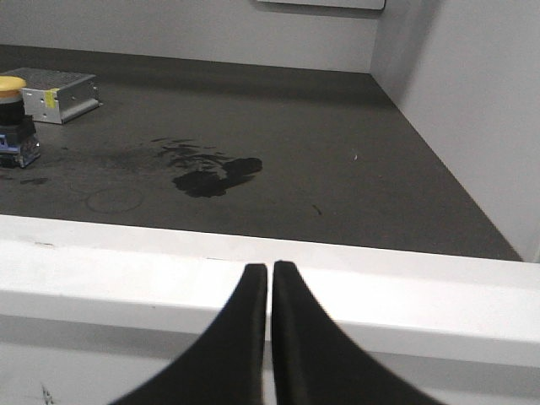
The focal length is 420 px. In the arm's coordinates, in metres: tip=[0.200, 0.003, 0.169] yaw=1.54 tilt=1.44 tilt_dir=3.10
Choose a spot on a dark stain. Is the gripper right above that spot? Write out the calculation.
Dark stain: at (210, 179)
Spot straight below the gripper: below the image
Error right in the image ~ -0.045 m
Error up in the image ~ 0.259 m
Image right, in the arm's axes = (cos(yaw), sin(yaw)) = (cos(1.54), sin(1.54)) = (0.031, 1.000)
Image up, in the arm's axes = (-sin(yaw), cos(yaw)) = (-1.000, 0.031)
Move = error right * image right + error up * image up = -0.045 * (0.031, 1.000) + 0.259 * (-1.000, 0.031) = (-0.260, -0.037) m
Goal = tip + move = (0.200, 0.003) + (-0.260, -0.037) = (-0.060, -0.034) m
Distance to move = sqrt((-0.260)**2 + (-0.037)**2) = 0.263 m
Lined up (within 0.02 m)? 0.263 >= 0.02, so no
